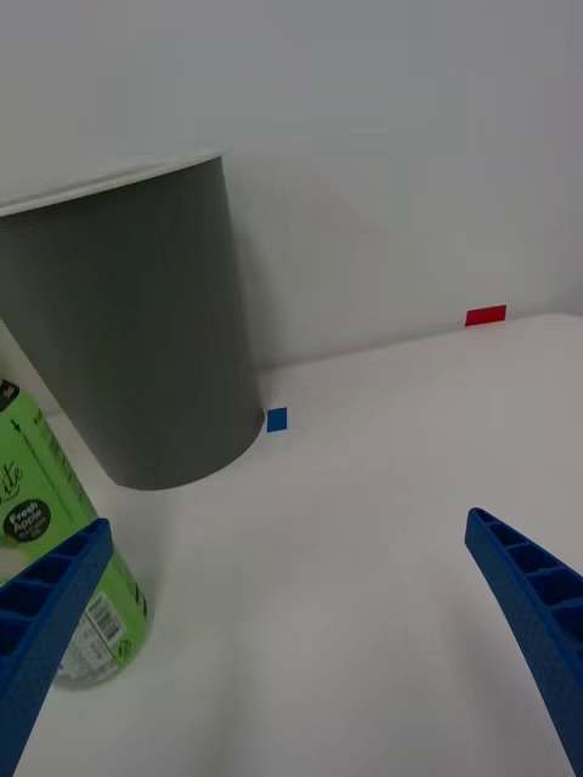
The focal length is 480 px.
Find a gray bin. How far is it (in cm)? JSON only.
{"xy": [139, 317], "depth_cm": 30.7}
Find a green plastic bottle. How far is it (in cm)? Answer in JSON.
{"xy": [39, 494], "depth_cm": 20.4}
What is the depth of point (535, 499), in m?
0.30
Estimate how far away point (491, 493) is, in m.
0.32
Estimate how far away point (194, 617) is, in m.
0.28
